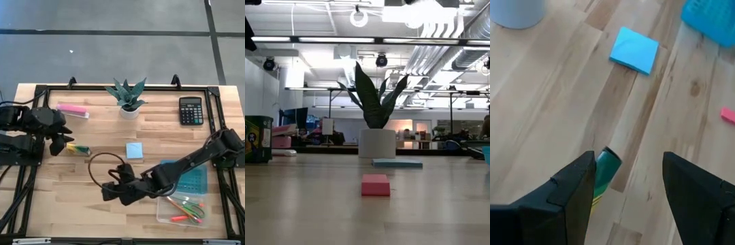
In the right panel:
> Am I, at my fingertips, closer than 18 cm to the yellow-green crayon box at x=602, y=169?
yes
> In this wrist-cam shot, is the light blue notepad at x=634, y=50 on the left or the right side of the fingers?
My answer: right.
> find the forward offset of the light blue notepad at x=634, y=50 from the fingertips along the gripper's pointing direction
About 0.323 m along the axis.
